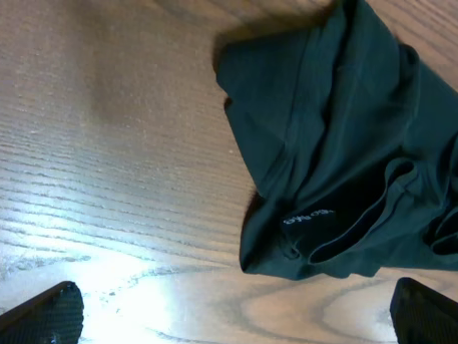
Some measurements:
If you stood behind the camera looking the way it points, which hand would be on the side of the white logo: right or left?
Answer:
right
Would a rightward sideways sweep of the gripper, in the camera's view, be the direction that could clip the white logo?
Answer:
yes
